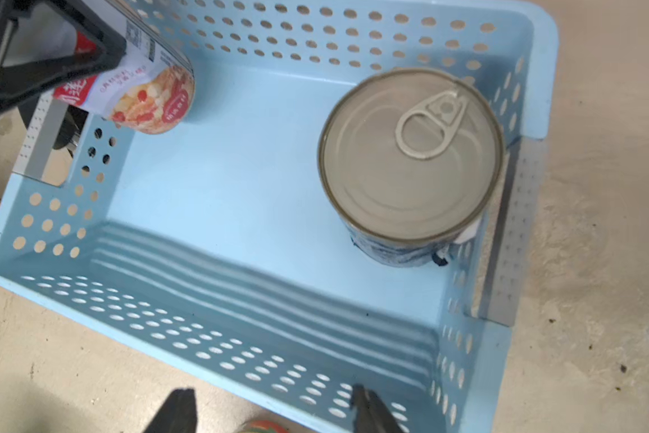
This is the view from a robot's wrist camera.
Width of the pull-tab lid @ 411,142 please. Use inches.
Something like 2.9 inches.
I'd like the distance from the camera to the light blue basket @ 201,257. Use inches.
It's 11.6 inches away.
How far does the camera sit from the pull-tab lid @ 411,142 in inches?
About 6.5 inches from the camera.
